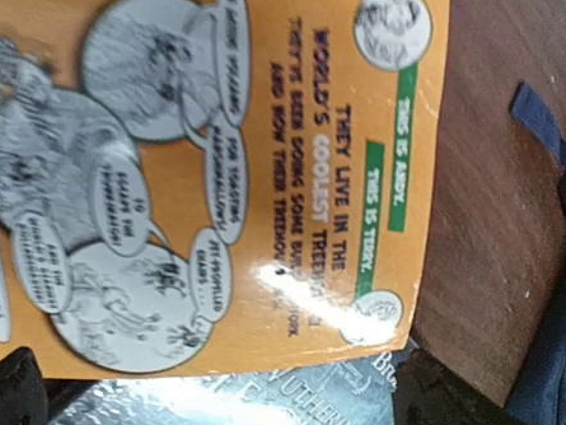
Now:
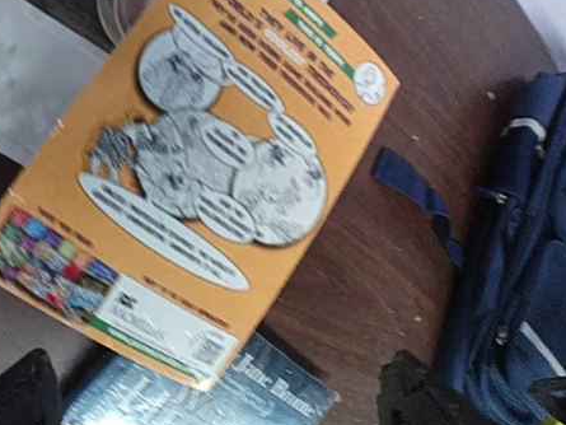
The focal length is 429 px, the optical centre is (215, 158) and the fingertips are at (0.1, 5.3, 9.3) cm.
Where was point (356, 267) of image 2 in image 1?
[481, 221]
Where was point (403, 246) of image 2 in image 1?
[528, 203]
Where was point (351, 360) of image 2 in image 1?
[455, 334]
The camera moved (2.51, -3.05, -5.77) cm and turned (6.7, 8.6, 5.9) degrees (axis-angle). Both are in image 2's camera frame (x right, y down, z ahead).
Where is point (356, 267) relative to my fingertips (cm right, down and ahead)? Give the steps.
Match in image 1: (481, 221)
Lens distortion: too large to triangulate
Depth ~ 29.2 cm
Right of the camera ~ 10.2 cm
Down from the camera ~ 7.9 cm
Offset = (right, down, depth) - fingertips = (10.2, 7.9, 29.2) - (0.1, 5.3, 9.3) = (10.1, 2.6, 19.9) cm
If I closed now, would that point be between the fingertips? no
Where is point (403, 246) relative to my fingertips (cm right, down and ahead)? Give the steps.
Match in image 1: (528, 203)
Lens distortion: too large to triangulate
Depth ~ 31.3 cm
Right of the camera ~ 14.9 cm
Down from the camera ~ 7.0 cm
Offset = (right, down, depth) - fingertips = (14.9, 7.0, 31.3) - (0.1, 5.3, 9.3) = (14.8, 1.7, 22.0) cm
If I closed now, would that point be between the fingertips? no
